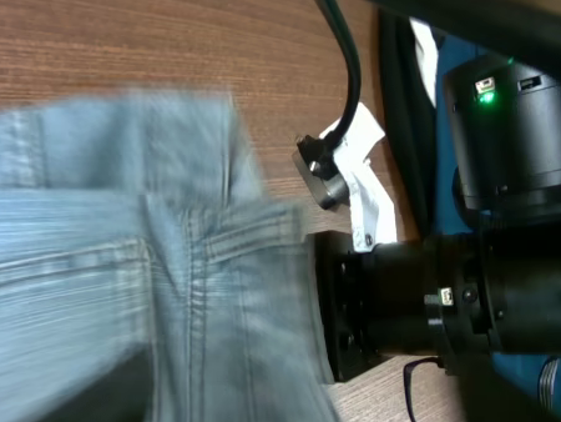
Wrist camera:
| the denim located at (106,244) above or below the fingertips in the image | above |
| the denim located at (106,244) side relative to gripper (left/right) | left |
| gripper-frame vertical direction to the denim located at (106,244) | down |
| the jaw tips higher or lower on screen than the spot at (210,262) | lower |
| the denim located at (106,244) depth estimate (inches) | 8.9 |
